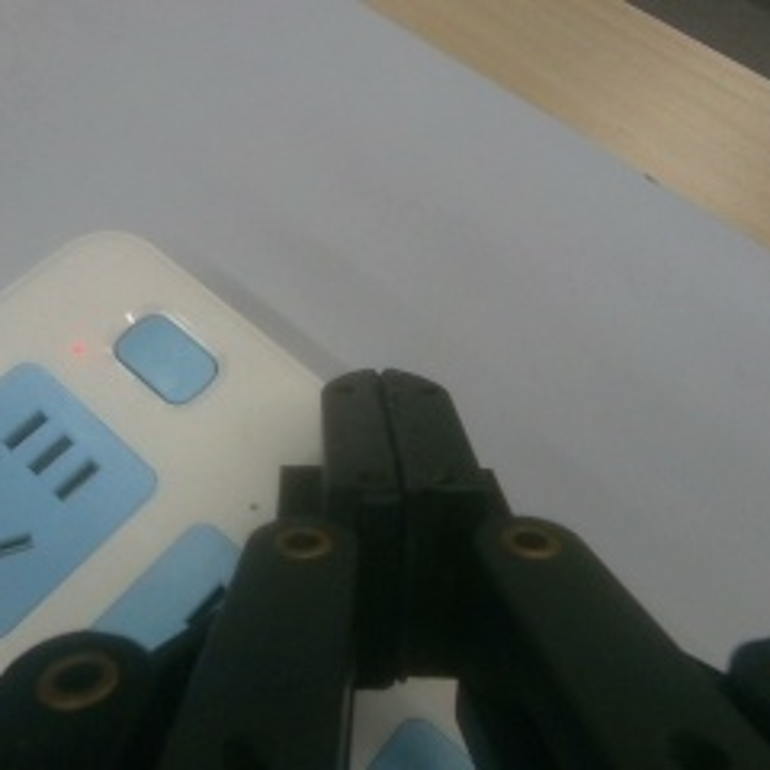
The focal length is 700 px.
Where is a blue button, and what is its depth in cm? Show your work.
Location: (165, 354)
Opposite edges: (144, 380), (189, 334)
Span in the image = √((189 - 144)² + (380 - 334)²) = 64 px
True span ≈ 1.1 cm
Depth = focal length · true span / span in the image = 700 · 1.1 / 64 = 12.0 cm
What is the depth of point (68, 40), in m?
0.20
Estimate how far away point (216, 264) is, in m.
0.17
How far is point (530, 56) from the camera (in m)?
0.24
